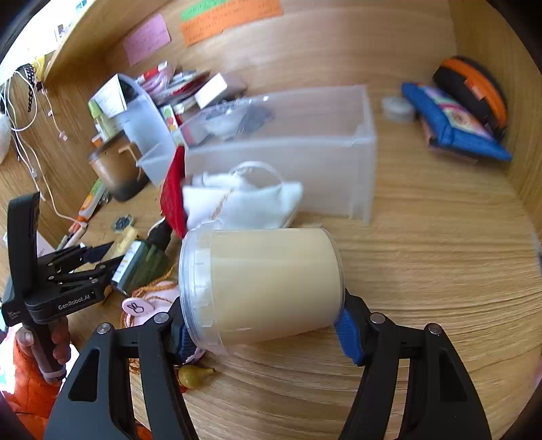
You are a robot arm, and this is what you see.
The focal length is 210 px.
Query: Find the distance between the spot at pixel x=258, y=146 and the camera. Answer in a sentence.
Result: The range from the camera to the spot at pixel x=258, y=146 is 14 centimetres.
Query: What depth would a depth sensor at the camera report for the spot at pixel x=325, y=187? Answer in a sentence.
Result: The camera is separated from the spot at pixel x=325, y=187 by 16 centimetres.
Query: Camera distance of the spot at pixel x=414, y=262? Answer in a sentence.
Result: The depth at the spot at pixel x=414, y=262 is 13 centimetres.
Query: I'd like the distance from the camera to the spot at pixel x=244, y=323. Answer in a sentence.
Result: From the lens, the spot at pixel x=244, y=323 is about 8 centimetres away.
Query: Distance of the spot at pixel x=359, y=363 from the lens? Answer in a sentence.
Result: Along the camera's viewing axis, the spot at pixel x=359, y=363 is 6 centimetres out.
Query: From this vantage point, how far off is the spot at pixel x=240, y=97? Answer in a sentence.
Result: The distance from the camera to the spot at pixel x=240, y=97 comes out to 34 centimetres.
